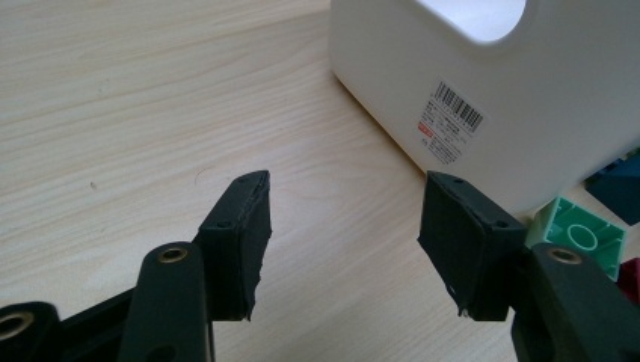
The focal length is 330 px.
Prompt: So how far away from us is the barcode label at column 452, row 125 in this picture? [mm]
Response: approximately 145 mm

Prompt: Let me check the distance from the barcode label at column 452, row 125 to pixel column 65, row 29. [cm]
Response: approximately 28.8 cm

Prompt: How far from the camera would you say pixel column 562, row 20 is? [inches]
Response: approximately 3.7 in

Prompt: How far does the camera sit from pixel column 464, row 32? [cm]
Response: approximately 12.1 cm

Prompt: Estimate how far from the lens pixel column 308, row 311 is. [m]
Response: approximately 0.144 m

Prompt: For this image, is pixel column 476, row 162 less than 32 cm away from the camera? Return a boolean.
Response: true

